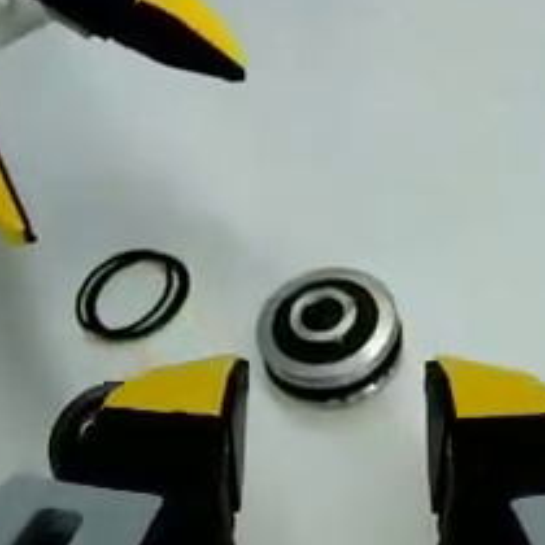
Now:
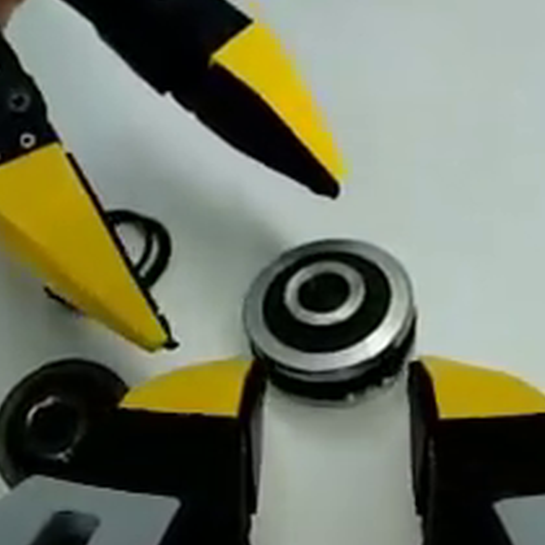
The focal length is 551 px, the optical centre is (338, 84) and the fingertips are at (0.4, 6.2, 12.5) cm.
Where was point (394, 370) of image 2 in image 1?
[381, 378]
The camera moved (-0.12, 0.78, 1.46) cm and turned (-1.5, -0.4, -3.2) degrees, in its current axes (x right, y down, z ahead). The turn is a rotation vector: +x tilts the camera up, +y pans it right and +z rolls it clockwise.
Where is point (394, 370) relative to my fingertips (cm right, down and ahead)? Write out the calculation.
Same point in image 1: (381, 378)
Lens distortion: too large to triangulate
Estimated depth ≈ 11.9 cm
Right of the camera ≈ 1.3 cm
Down from the camera ≈ 6.8 cm
Offset = (right, down, depth) - fingertips = (1.3, 6.8, 11.9) - (0.4, 6.2, 12.5) = (0.9, 0.6, -0.6) cm
Between the fingers? yes
